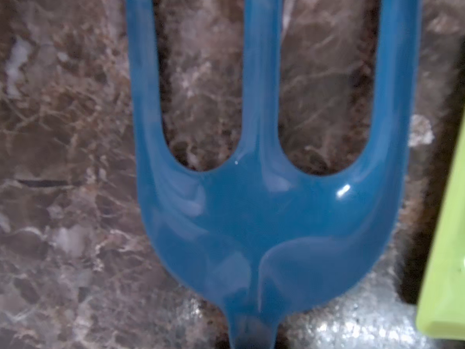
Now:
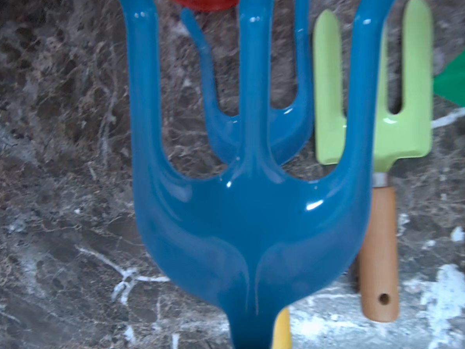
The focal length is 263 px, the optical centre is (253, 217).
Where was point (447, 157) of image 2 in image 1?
out of view
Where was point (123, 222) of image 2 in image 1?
[3, 344]
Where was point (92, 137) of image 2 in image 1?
out of view
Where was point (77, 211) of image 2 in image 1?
out of view
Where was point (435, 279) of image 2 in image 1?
out of view
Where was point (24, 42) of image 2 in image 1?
out of view
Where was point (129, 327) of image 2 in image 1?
out of view
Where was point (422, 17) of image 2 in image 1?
out of view
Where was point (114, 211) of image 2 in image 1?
out of view
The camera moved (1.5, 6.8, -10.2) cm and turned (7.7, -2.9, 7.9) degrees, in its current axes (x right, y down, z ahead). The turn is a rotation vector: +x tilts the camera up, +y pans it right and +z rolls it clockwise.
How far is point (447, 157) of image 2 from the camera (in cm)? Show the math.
Match in image 1: out of view, so can't triangulate
Depth ~ 17.2 cm
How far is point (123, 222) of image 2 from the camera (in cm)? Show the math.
Match in image 1: (3, 344)
Lens distortion: small, but non-square pixels can throw off triangulation
Depth ~ 19.9 cm
